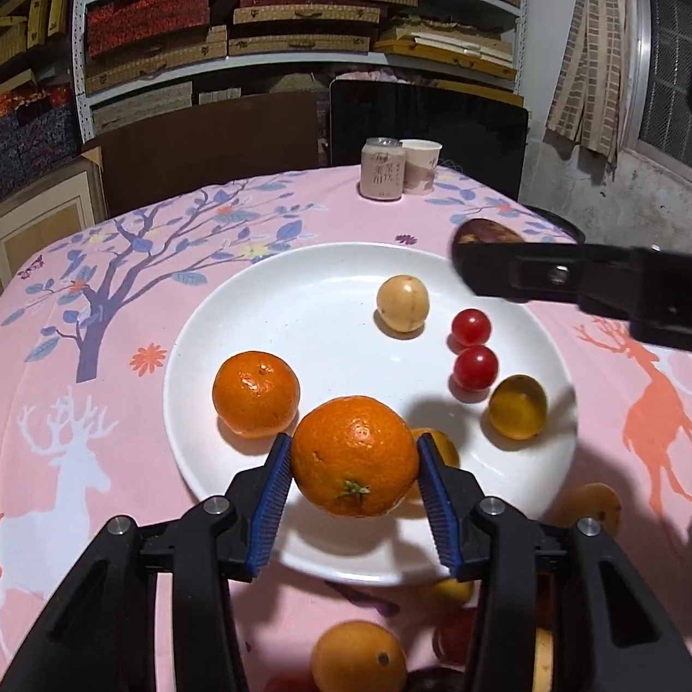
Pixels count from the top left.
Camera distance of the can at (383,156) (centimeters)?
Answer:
It's about 40.9 cm away.
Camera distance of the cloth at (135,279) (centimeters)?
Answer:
It's about 30.3 cm away.
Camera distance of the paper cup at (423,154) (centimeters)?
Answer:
It's about 43.1 cm away.
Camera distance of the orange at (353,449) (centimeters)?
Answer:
It's about 10.1 cm away.
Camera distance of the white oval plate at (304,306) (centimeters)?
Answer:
It's about 26.1 cm away.
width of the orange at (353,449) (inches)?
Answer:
About 1.7 in across.
